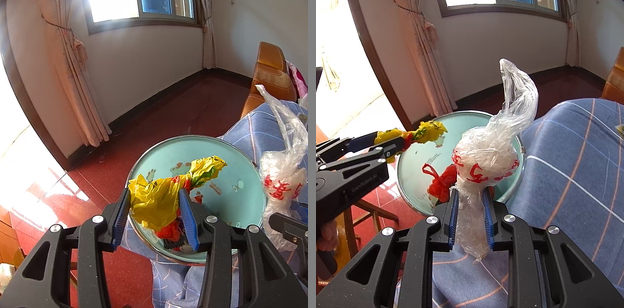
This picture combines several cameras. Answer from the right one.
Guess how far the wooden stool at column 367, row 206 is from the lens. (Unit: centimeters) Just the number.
55.3

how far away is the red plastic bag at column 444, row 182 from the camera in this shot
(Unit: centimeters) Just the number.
31.7

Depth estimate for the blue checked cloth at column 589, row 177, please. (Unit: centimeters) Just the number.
15.8

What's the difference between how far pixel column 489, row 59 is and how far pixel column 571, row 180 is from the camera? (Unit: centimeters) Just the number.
94.7

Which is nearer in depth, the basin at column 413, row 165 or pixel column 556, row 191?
pixel column 556, row 191

